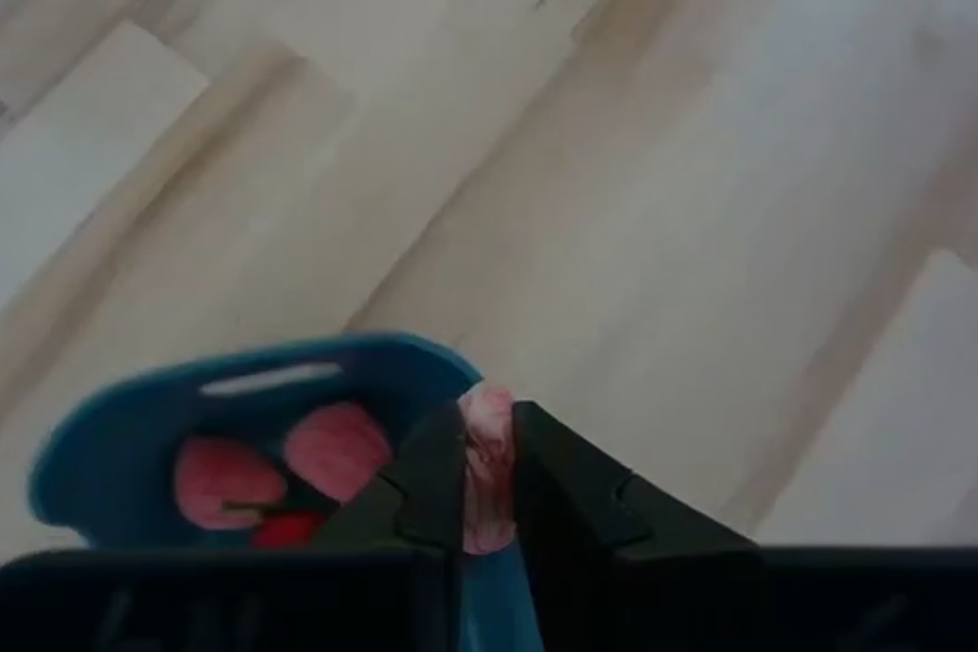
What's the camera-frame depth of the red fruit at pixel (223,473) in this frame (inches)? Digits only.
6.3

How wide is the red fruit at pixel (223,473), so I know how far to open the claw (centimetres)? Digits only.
2.9

